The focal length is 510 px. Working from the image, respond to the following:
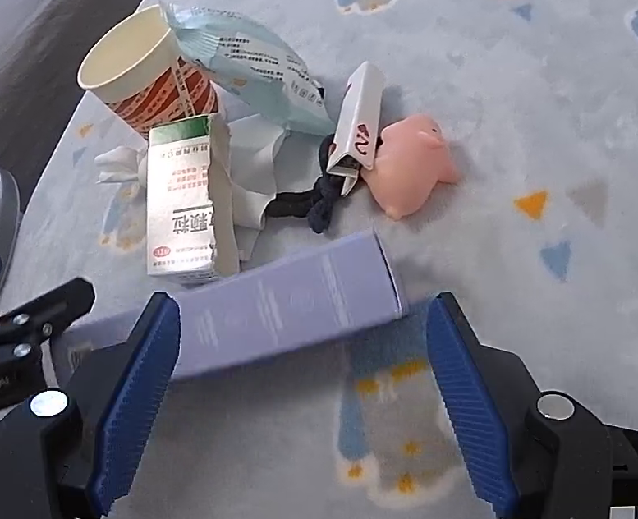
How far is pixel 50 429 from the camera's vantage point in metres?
0.070

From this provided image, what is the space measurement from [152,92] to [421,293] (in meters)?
0.179

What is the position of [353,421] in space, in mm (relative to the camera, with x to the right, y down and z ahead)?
(14, 65, 194)

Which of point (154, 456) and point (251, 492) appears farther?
point (154, 456)

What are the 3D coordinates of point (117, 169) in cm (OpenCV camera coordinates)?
(-12.3, -5.3, 28.7)

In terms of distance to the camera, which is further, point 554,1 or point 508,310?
point 554,1

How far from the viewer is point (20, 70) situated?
0.575 meters

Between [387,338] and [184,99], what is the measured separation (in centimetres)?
17.8

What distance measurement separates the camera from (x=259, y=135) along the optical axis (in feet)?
0.881

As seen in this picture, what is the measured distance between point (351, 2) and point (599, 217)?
0.243 meters

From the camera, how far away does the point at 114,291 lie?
27.4 centimetres

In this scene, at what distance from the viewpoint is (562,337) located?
7.03 inches

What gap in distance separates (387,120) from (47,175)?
0.279m

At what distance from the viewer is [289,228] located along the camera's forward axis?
9.93 inches

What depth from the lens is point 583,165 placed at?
0.684ft

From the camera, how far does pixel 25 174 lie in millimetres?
591

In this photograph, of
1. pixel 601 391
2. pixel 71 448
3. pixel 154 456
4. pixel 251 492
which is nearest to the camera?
pixel 71 448

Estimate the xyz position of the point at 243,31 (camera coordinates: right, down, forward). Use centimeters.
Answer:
(-3.8, -11.4, 23.3)

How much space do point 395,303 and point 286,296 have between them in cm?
3.9

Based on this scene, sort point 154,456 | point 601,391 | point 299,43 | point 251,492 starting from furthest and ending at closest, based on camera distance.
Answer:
point 299,43
point 154,456
point 251,492
point 601,391

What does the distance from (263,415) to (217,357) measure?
0.042m

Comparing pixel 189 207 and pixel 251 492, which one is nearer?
pixel 251 492

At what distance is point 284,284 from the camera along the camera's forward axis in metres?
0.184
